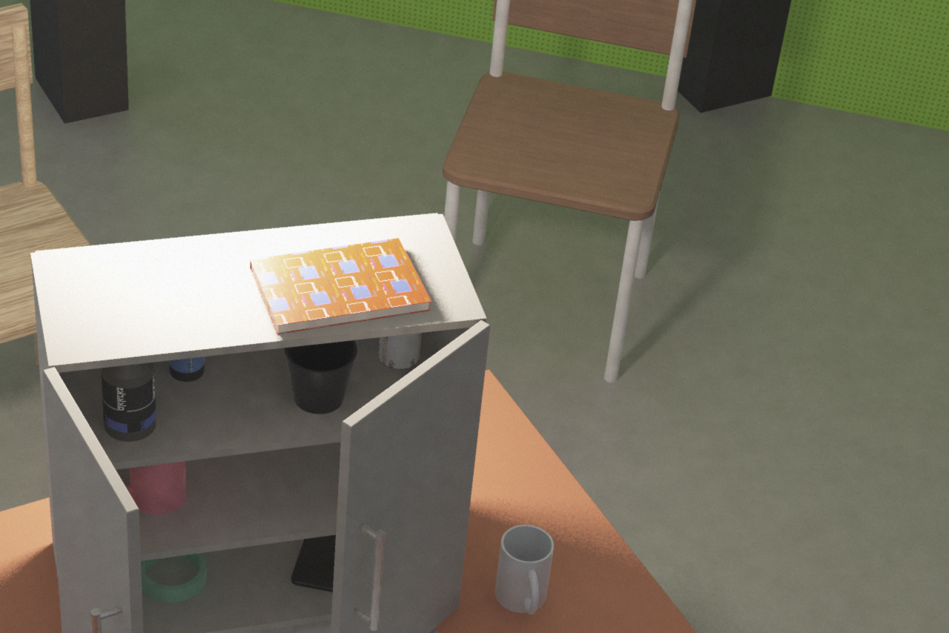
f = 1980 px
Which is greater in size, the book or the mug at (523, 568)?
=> the book
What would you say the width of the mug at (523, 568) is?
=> 0.2 feet
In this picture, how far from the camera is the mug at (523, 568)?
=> 8.7 feet
